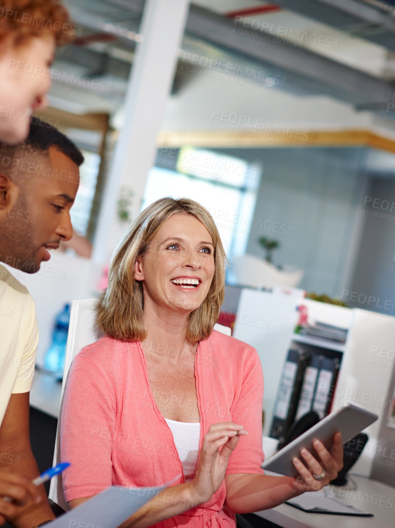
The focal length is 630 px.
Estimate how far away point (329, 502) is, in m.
1.97
